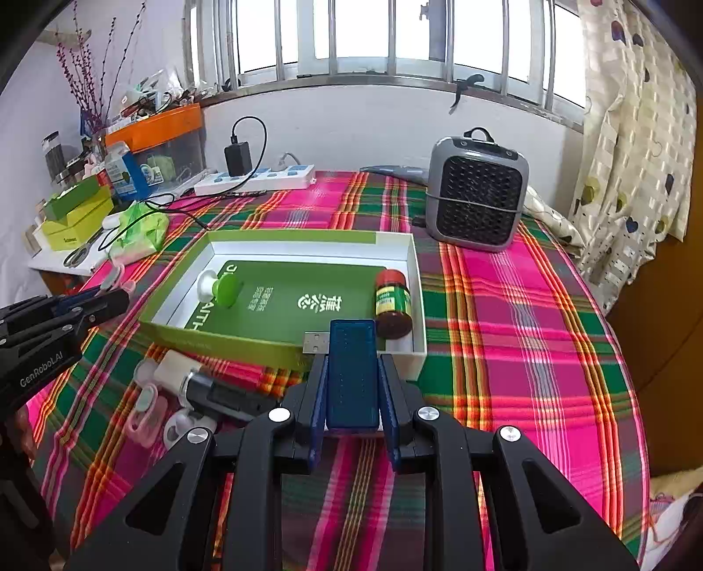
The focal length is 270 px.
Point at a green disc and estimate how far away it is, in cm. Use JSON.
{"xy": [225, 290], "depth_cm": 22.9}
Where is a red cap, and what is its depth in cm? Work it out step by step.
Location: (386, 276)
Opposite edges: (376, 279), (404, 277)
Size in pixels = √((404 - 376)² + (279 - 277)²) = 28 px
Real size ≈ 2.5 cm
Distance = focal length · real size / size in pixels = 270 · 2.5 / 28 = 24.1 cm
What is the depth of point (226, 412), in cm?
14.6
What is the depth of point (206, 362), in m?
0.199
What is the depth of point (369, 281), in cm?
26.5
